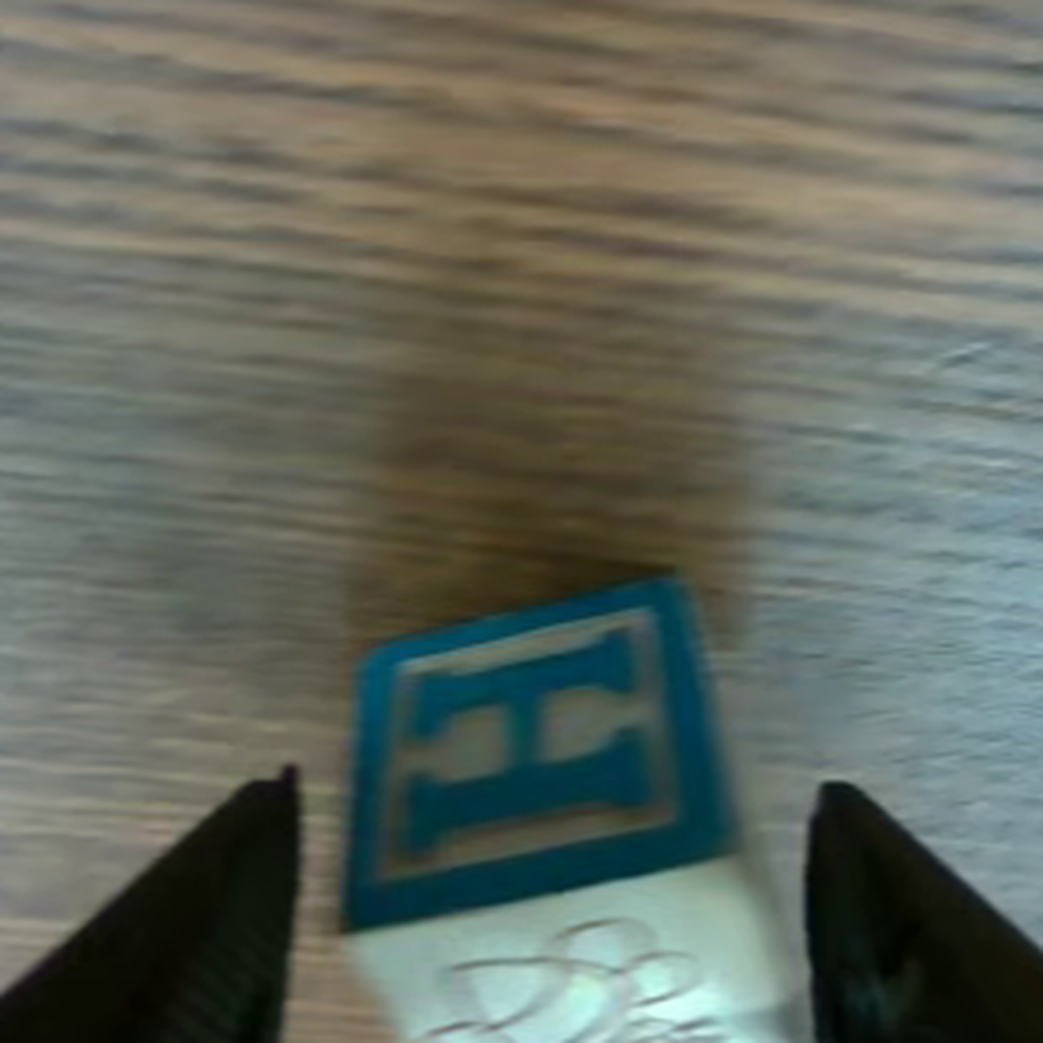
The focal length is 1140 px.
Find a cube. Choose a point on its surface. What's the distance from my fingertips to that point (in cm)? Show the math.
Where the fingertips would meet: at (550, 837), depth ≈ 9.5 cm
Cube: at (558, 911), depth ≈ 8.1 cm
Forward = object depth − fingertip depth = 8.1 − 9.5 = -1.4 cm
Right of the fingertips ≈ 0.1 cm
Down from the fingertips ≈ 0.0 cm
Straight-line distance = √(forward² + right² + down²) = √((-1.4)² + 0.1² + 0.0²) = 1.4 cm
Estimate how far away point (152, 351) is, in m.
0.088
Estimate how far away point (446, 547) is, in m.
0.099
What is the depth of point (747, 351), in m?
0.090
